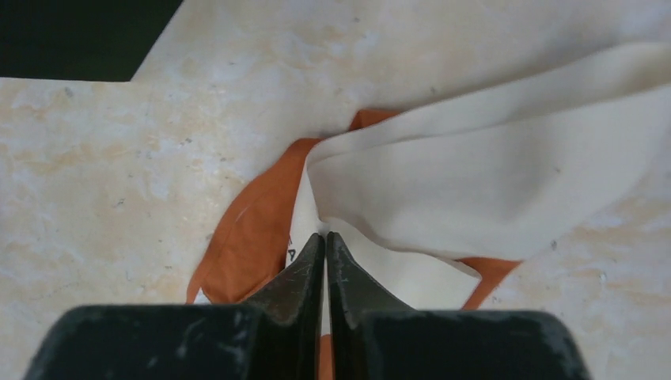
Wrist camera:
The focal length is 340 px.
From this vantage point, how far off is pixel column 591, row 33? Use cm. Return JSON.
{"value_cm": 14.4}

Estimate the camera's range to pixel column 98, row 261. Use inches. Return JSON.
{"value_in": 8.9}

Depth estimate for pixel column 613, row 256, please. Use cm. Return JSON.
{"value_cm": 16.7}

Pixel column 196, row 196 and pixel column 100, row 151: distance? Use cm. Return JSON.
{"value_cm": 6.6}

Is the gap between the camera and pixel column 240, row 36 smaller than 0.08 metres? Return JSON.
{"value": false}

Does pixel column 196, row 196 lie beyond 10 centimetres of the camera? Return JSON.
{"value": true}

